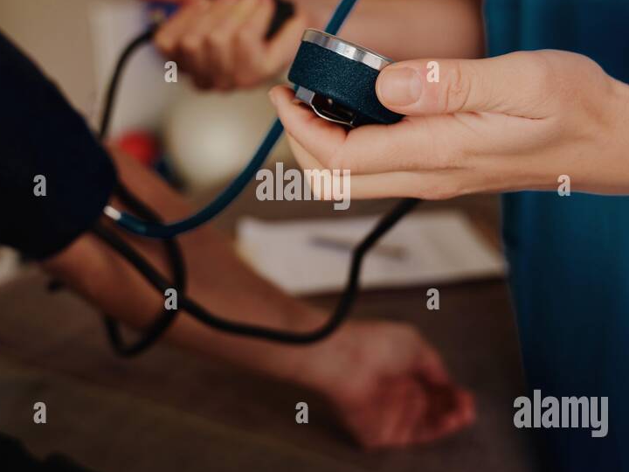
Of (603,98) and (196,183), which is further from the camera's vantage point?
(196,183)

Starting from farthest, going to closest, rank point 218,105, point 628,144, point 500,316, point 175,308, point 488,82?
point 218,105
point 500,316
point 175,308
point 628,144
point 488,82

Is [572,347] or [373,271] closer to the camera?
[572,347]

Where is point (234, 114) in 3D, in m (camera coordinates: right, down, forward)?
(-0.25, -0.38, 2.17)

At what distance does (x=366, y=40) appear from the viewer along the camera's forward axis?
0.71 metres

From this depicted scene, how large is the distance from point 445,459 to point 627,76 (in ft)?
1.28

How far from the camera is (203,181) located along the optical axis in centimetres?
221

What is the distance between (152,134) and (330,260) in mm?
1367

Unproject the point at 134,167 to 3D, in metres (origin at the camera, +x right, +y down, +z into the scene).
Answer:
(-0.19, -0.07, 0.75)

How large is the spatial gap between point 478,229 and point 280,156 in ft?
2.77

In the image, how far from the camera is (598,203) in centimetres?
64

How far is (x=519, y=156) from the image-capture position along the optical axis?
42 cm

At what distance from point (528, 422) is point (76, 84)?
1873 mm

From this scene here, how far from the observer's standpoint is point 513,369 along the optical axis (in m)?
0.81

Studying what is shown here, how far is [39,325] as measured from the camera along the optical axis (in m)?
0.88

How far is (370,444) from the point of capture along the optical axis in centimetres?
69

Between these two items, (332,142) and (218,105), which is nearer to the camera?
(332,142)

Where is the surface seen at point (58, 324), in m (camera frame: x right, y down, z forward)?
(-0.32, 0.11, 0.88)

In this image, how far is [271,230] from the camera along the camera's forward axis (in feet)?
3.69

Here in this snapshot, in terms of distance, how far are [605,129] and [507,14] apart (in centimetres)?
29

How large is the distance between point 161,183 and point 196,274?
0.41ft

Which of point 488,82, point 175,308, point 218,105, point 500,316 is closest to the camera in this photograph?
point 488,82

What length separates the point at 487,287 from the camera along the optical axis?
0.99 m
